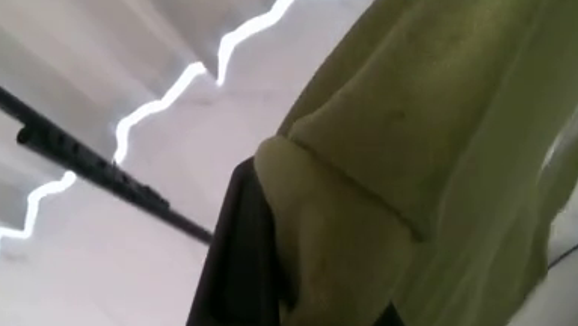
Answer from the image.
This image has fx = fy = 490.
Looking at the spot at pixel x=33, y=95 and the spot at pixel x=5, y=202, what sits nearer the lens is the spot at pixel x=33, y=95.
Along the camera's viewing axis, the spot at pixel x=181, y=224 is 2.6 ft out.
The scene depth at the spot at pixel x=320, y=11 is 4.7 ft.
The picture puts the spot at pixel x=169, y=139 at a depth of 4.7 ft.
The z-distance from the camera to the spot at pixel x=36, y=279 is 4.5 ft.
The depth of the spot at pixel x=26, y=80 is 3.9 ft.
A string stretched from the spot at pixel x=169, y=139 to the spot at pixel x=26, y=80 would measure 1.4 ft.
